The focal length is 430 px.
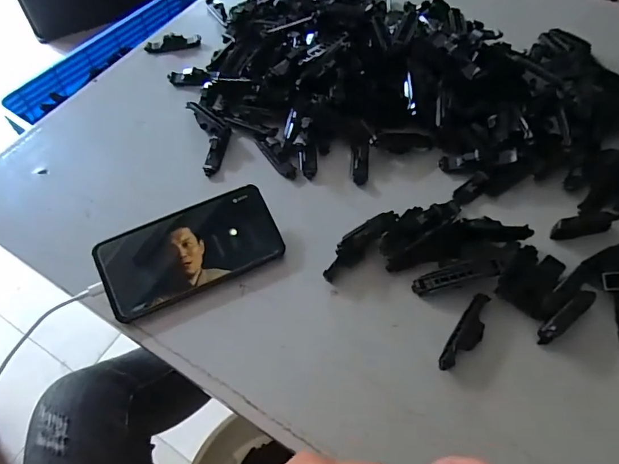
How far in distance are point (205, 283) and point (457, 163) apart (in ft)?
0.989

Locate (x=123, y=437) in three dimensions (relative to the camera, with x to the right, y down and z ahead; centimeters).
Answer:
(-20.1, 22.3, 44.6)

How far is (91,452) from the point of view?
41.8cm

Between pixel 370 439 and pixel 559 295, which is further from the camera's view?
pixel 559 295

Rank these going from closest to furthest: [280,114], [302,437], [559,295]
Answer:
[302,437] < [559,295] < [280,114]

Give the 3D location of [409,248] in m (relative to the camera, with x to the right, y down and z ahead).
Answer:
(0.094, 0.016, 0.418)

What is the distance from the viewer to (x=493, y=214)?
0.467 meters

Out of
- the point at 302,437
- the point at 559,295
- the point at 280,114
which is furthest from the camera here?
the point at 280,114

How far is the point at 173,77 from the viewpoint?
1.848ft

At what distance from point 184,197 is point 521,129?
1.231 feet

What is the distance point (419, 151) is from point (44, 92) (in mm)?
895

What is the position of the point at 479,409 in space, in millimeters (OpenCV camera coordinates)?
(134, 141, 354)

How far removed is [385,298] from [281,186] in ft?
0.548

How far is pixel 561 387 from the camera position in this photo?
14.55 inches

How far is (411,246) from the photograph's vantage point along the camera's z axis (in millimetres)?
419

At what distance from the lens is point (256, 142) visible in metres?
0.502

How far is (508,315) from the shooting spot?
0.400 metres

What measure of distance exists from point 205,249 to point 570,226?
1.166ft

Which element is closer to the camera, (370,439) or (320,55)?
(370,439)

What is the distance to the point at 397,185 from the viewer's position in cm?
48.7

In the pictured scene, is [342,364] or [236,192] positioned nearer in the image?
[342,364]

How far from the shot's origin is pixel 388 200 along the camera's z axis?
473 mm

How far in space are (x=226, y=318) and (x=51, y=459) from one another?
226mm
